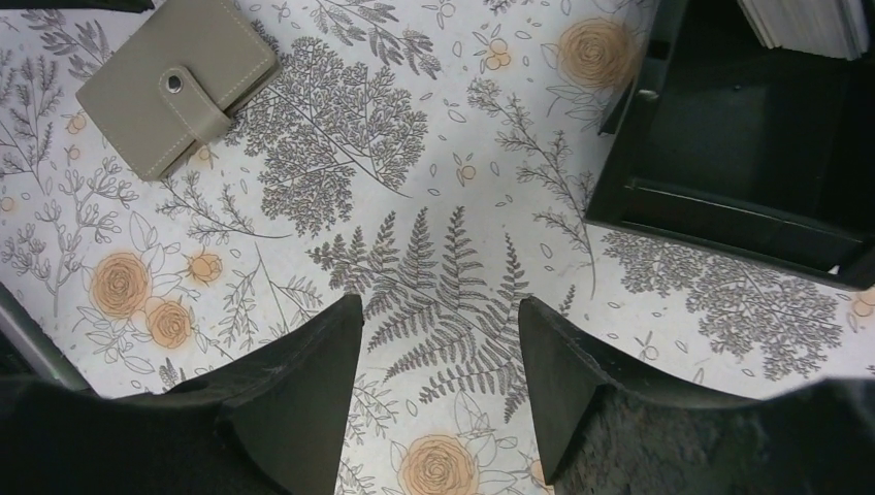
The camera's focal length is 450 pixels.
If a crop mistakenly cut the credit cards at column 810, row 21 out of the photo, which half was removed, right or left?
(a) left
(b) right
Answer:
(b) right
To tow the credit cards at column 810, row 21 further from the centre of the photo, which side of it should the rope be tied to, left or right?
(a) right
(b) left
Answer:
(a) right
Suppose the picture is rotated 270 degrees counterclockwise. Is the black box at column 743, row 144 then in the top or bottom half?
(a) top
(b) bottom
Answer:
(b) bottom
